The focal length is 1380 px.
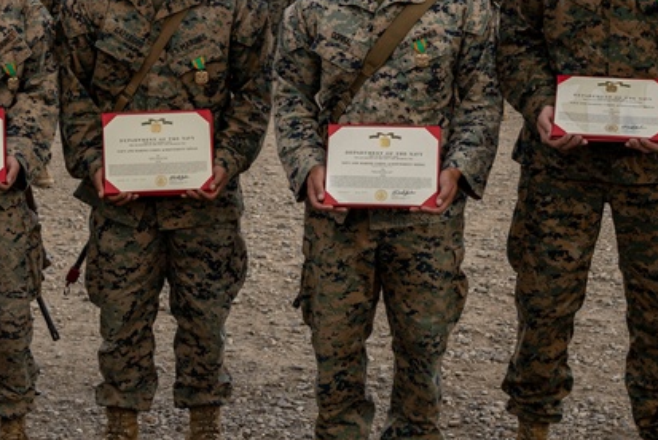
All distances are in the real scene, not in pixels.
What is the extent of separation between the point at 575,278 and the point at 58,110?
1.78 metres

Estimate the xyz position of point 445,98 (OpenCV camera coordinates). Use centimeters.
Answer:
(36, -38, 425)

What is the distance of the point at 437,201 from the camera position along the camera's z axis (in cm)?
414

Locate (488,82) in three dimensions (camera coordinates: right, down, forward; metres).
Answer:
(0.50, -0.43, 4.27)

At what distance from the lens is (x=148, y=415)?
5304 millimetres

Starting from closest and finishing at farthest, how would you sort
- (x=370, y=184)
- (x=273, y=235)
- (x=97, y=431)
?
(x=370, y=184) → (x=97, y=431) → (x=273, y=235)

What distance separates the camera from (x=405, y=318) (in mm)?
4295

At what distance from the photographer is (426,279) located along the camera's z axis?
4236 mm

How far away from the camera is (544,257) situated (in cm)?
433

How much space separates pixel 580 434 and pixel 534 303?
98 cm

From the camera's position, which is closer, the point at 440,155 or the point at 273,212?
the point at 440,155

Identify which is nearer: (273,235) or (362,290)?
(362,290)

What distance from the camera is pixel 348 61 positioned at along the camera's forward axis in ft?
13.8

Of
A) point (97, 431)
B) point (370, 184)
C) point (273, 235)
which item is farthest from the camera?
point (273, 235)

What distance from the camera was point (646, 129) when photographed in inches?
160

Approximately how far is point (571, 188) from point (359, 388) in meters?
0.92

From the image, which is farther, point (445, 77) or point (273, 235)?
point (273, 235)

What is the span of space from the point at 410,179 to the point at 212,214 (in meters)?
0.75

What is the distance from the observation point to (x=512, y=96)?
428cm

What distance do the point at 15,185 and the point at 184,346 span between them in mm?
786

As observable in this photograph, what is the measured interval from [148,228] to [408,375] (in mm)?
963

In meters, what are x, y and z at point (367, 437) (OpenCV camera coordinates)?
(0.12, 0.70, 4.50)

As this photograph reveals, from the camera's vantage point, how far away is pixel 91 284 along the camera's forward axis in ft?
14.9
